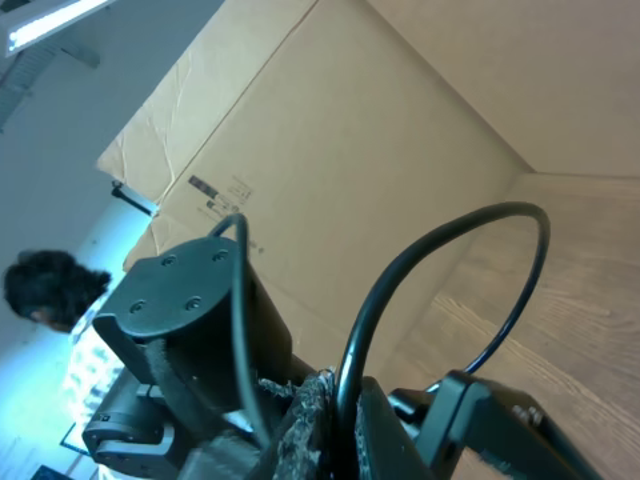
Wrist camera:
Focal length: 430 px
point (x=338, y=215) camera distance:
41.3 inches
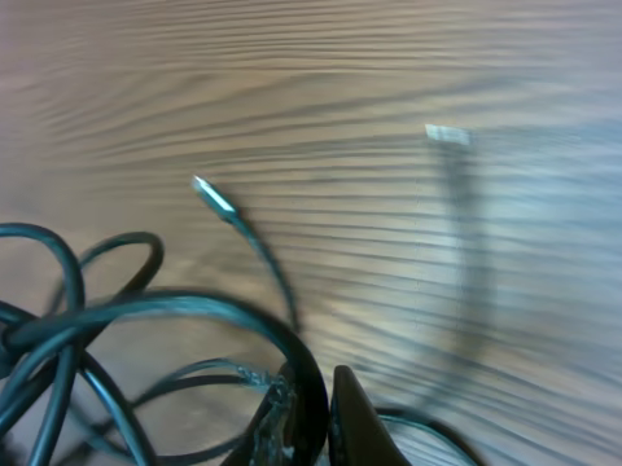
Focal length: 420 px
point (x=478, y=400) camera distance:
7.0 inches
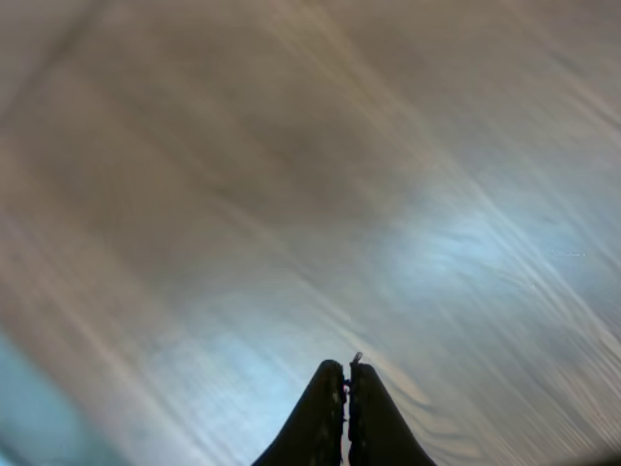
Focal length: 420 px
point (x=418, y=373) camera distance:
14.8 inches
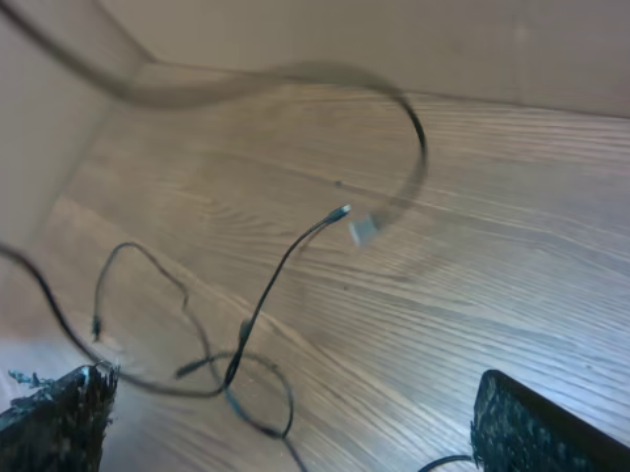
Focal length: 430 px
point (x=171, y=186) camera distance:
30.8 inches
